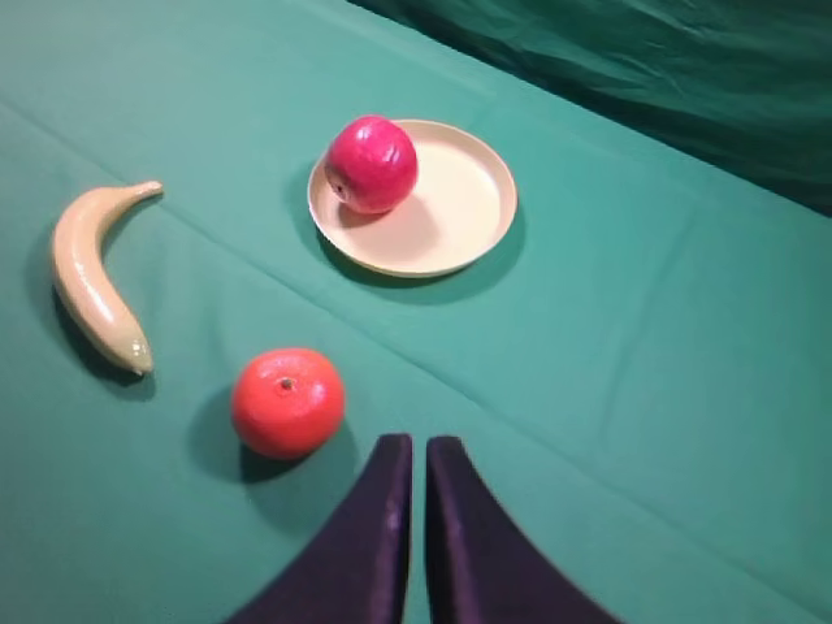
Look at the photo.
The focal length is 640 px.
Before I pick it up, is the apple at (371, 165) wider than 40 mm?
Yes
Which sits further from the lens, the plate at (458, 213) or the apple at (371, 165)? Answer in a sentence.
Depth comparison of the apple at (371, 165) and the plate at (458, 213): the farther is the plate.
